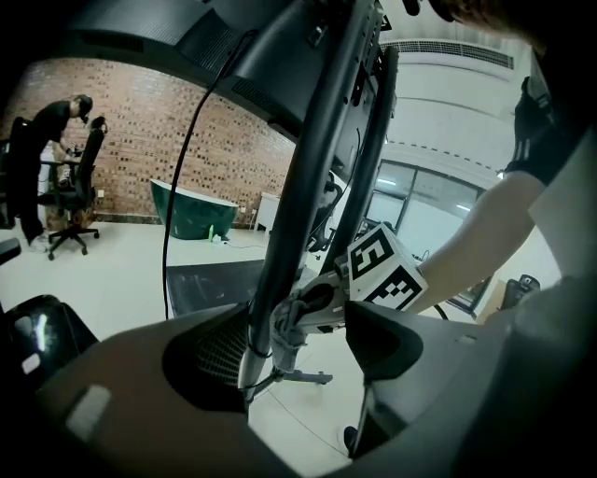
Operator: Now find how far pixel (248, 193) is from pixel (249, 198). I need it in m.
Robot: 0.10
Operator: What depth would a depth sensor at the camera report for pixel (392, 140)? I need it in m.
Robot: 2.61
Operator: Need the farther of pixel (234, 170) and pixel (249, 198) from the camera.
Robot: pixel (249, 198)
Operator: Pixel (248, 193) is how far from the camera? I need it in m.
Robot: 2.60
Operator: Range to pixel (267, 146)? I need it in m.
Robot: 2.46
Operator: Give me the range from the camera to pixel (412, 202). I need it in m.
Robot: 2.82
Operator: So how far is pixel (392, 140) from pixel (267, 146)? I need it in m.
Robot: 2.90
